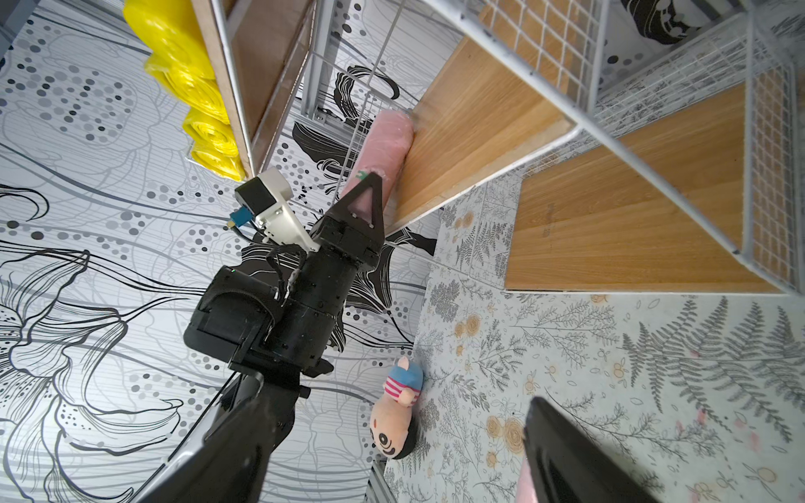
the roll at (x=227, y=166) lateral position vs fingertips = left by 185 mm
gripper-frame up/down to the roll at (x=227, y=166) = up by 29 mm
